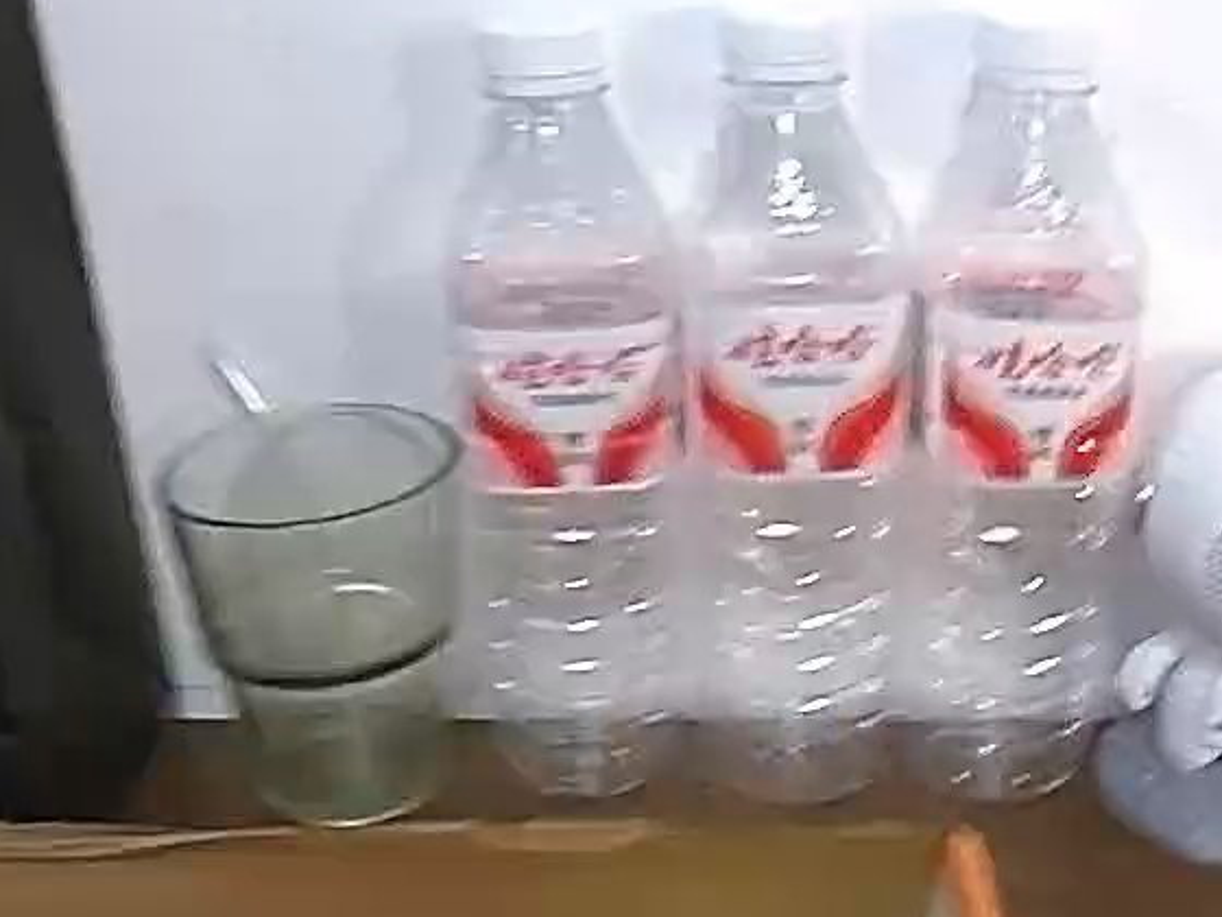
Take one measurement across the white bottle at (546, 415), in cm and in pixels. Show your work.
True span ≈ 5.7 cm
Opposite edges: (462, 416), (676, 414)
Apparent span = √((676 - 462)² + (416 - 414)²) = 214 px
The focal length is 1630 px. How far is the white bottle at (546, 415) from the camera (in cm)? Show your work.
Distance from the camera = focal length · true span / apparent span = 1630 · 5.7 / 214 = 43.4 cm
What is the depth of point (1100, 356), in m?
0.39
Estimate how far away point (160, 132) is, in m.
0.46
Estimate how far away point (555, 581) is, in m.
0.46
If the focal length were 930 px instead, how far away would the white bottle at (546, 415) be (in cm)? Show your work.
Distance from the camera = focal length · true span / apparent span = 930 · 5.7 / 214 = 24.8 cm
